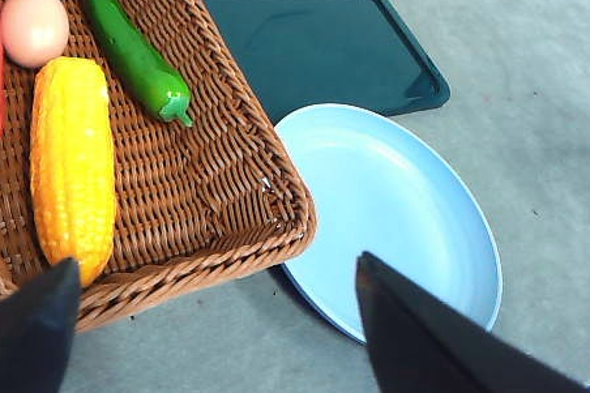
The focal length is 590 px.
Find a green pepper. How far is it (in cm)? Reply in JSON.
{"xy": [129, 48], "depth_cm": 40.4}
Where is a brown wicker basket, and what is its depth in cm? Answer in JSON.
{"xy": [223, 193], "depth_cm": 38.2}
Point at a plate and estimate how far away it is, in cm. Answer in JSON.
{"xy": [393, 213], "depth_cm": 46.3}
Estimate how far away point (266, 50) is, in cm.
52.1
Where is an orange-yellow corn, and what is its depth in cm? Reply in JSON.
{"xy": [73, 165], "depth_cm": 31.2}
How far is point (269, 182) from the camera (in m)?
0.364
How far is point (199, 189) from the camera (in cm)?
39.0
